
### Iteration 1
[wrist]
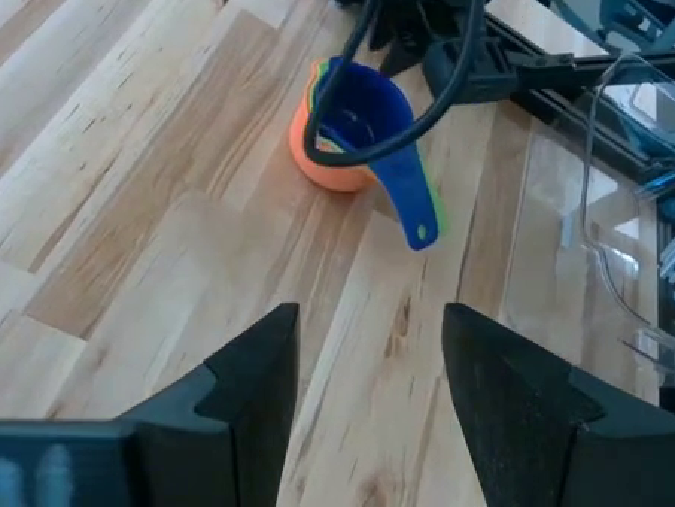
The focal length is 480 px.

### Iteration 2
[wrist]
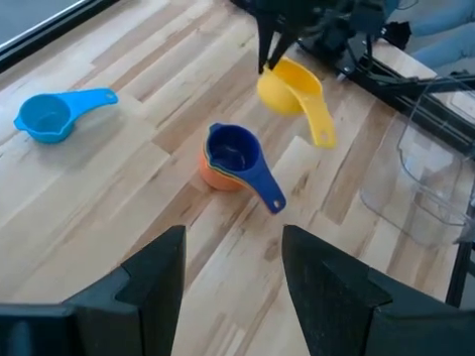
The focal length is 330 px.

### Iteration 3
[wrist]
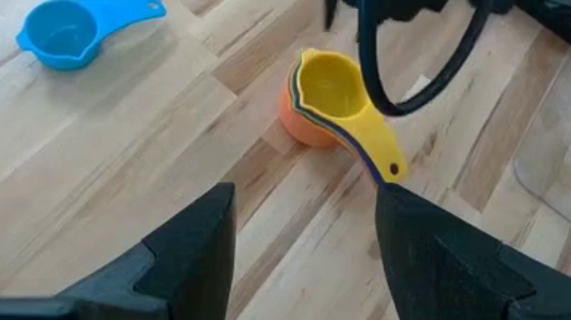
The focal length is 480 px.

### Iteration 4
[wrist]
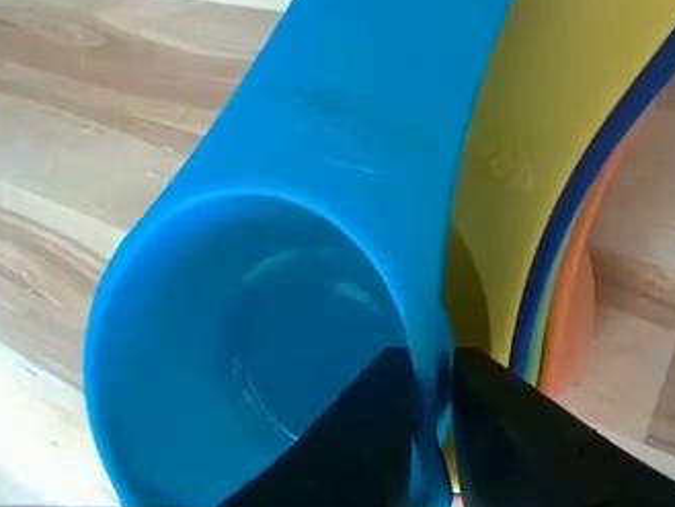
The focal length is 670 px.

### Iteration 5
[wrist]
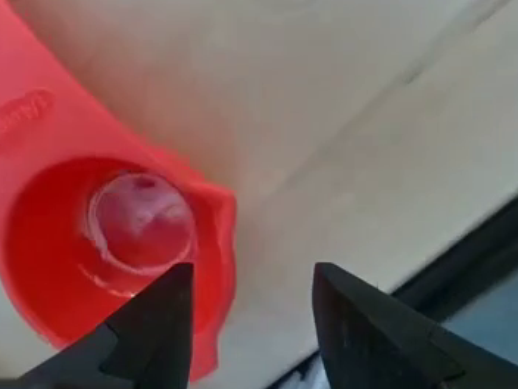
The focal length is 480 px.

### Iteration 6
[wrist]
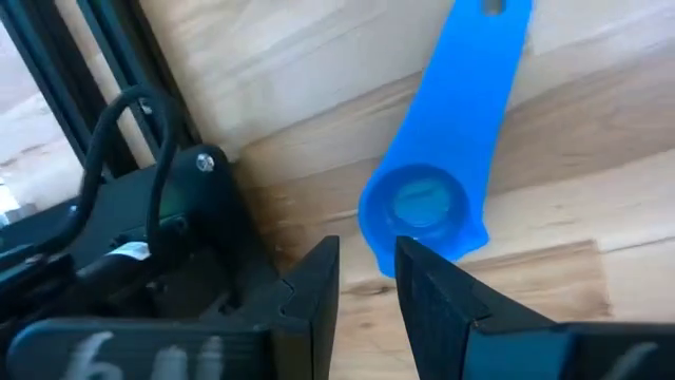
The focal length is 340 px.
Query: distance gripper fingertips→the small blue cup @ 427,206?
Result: 0.056 metres
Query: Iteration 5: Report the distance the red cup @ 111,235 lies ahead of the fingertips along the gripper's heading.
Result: 0.038 metres
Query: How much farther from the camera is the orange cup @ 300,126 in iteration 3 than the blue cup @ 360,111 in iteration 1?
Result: 0.093 metres
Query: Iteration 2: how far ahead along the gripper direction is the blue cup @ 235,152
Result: 0.369 metres
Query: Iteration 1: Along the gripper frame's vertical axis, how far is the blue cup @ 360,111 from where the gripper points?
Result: up by 0.025 metres
